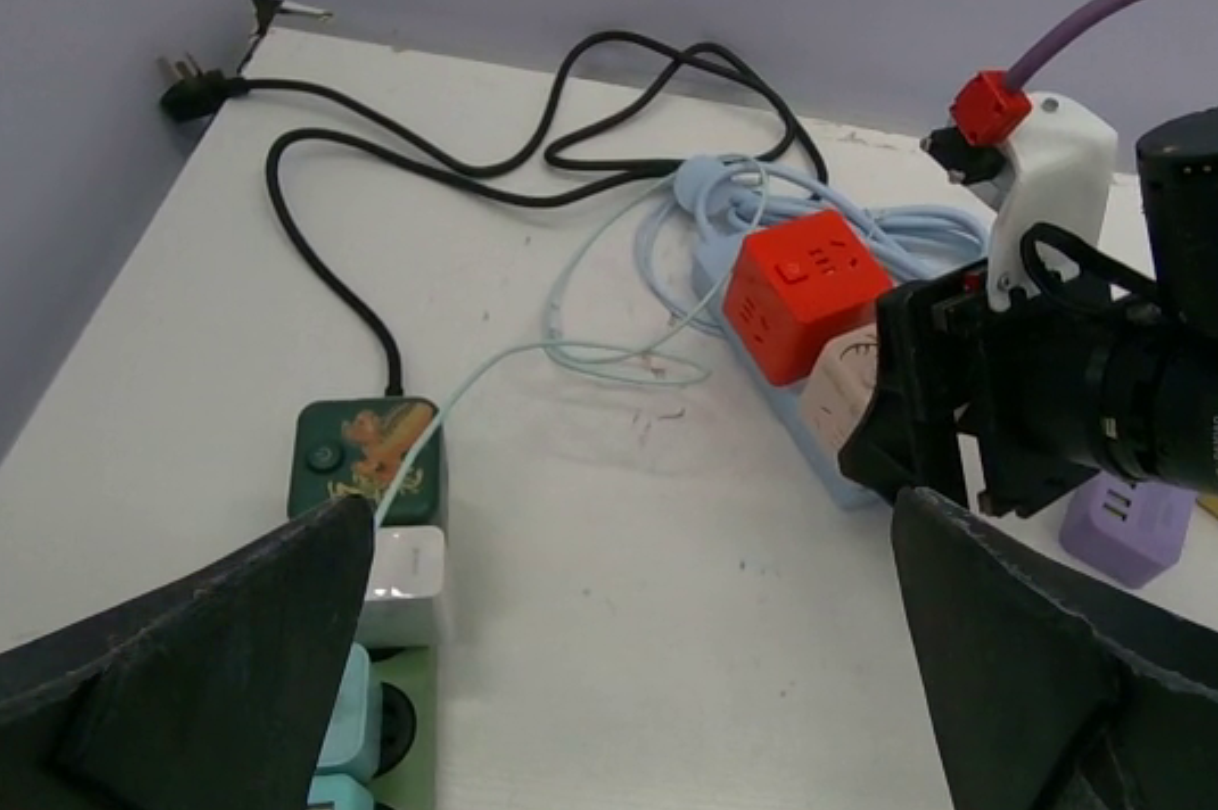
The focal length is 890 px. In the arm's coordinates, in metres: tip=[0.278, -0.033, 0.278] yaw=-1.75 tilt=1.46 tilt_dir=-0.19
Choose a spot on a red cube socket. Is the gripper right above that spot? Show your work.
Red cube socket: at (809, 283)
Spot straight below the gripper: (583, 795)
Error right in the picture ≈ 0.095 m
Error up in the picture ≈ 0.216 m
Picture right, in the arm's axes = (cos(yaw), sin(yaw)) = (cos(-1.75), sin(-1.75)) = (-0.178, -0.984)
Picture up, in the arm's axes = (-sin(yaw), cos(yaw)) = (0.984, -0.178)
Move = error right × picture right + error up × picture up = 0.095 × (-0.178, -0.984) + 0.216 × (0.984, -0.178) = (0.196, -0.132) m
Target = tip + move = (0.278, -0.033) + (0.196, -0.132) = (0.474, -0.165) m
Length of the move = √(0.196² + (-0.132)²) = 0.236 m
Lined up (within 0.02 m)? 0.236 ≥ 0.02, so no
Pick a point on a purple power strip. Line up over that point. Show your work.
Purple power strip: at (1121, 529)
Spot straight below the gripper: (583, 795)
Error right in the picture ≈ 0.261 m
Error up in the picture ≈ 0.119 m
Picture right, in the arm's axes = (cos(yaw), sin(yaw)) = (cos(-1.75), sin(-1.75)) = (-0.178, -0.984)
Picture up, in the arm's axes = (-sin(yaw), cos(yaw)) = (0.984, -0.178)
Move = error right × picture right + error up × picture up = 0.261 × (-0.178, -0.984) + 0.119 × (0.984, -0.178) = (0.071, -0.278) m
Target = tip + move = (0.278, -0.033) + (0.071, -0.278) = (0.349, -0.311) m
Length of the move = √(0.071² + (-0.278)²) = 0.287 m
Lined up before moving (within 0.02 m)? 0.287 ≥ 0.02, so no
